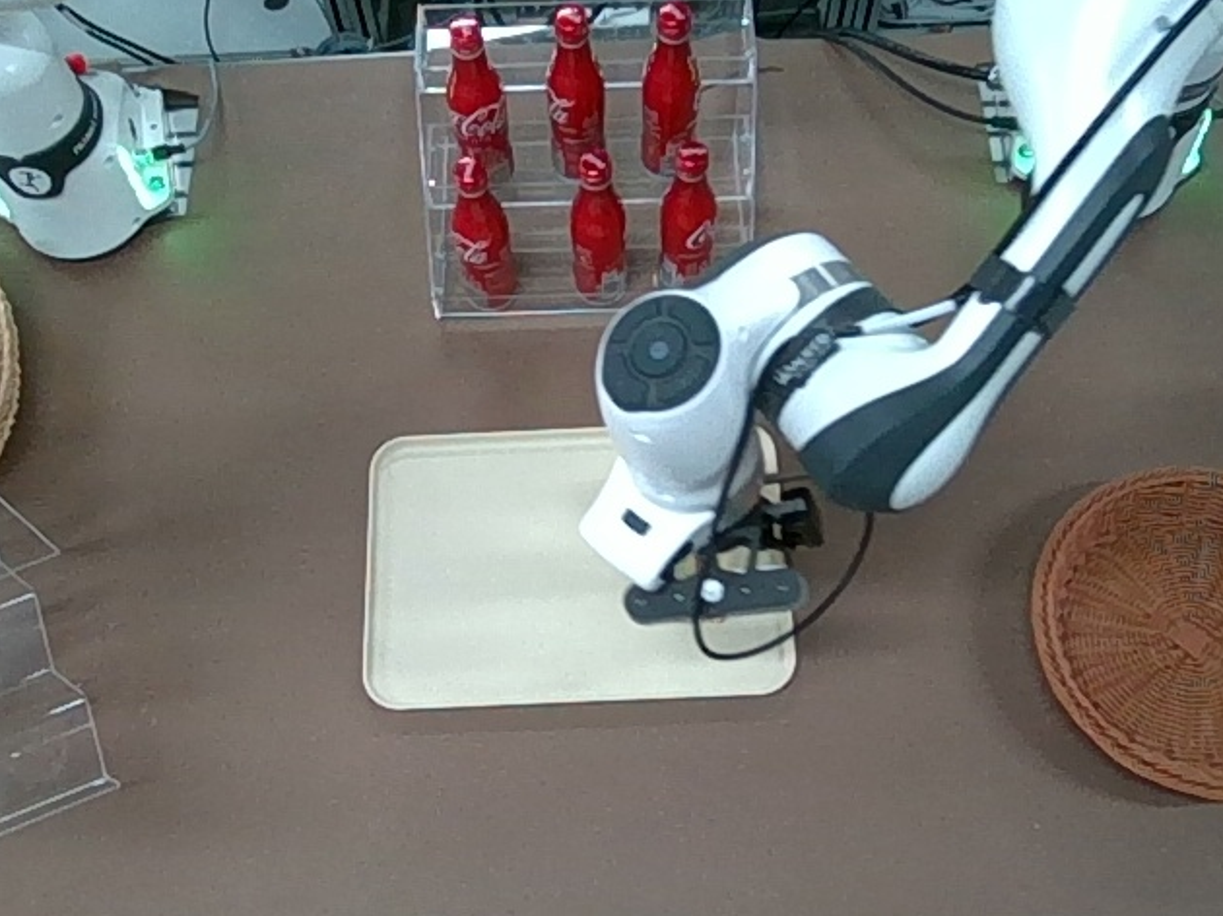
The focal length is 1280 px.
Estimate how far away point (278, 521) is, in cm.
118.1
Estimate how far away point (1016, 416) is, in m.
1.185
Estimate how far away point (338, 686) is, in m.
1.119
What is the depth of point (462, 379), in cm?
123.3
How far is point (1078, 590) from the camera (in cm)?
109.7
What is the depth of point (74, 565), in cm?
116.9
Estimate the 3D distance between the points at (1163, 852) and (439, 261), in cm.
84.7
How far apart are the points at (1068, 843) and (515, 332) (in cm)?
67.7
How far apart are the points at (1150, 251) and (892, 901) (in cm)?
68.2
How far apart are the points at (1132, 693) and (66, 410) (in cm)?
100.4
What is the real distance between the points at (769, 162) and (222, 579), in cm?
68.2
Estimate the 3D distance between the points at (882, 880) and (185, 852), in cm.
57.3
